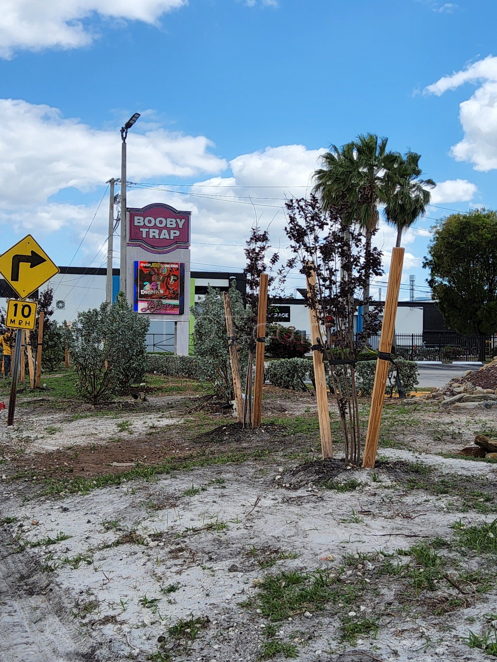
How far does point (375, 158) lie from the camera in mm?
27406

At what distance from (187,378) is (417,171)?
50.2 feet

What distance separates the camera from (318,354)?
6246 millimetres

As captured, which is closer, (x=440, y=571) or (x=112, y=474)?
(x=440, y=571)

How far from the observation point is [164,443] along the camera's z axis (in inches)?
341

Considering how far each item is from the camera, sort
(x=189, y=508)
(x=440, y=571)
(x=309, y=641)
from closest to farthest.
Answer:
1. (x=309, y=641)
2. (x=440, y=571)
3. (x=189, y=508)

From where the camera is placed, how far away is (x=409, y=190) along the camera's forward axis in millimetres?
28344

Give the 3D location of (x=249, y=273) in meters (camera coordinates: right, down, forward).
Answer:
(0.01, -0.87, 9.32)

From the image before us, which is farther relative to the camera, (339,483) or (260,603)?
(339,483)

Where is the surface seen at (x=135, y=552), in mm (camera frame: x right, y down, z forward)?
(-782, 1540, 4270)

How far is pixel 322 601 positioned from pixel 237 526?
1.33 m

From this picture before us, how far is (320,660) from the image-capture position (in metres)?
2.83

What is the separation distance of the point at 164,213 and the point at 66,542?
28437mm

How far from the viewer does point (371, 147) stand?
27219 mm

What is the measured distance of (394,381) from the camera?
1492 cm

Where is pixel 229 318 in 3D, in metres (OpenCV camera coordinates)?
(-0.31, -0.19, 9.73)

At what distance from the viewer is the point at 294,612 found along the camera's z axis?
10.8 feet

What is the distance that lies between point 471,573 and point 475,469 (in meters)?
2.84

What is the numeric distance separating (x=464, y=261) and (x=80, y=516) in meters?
37.6

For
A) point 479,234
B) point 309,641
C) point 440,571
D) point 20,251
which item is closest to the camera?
point 309,641

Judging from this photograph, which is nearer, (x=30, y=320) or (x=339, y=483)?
(x=339, y=483)

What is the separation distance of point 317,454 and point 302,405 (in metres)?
5.94

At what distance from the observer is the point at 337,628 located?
3088mm
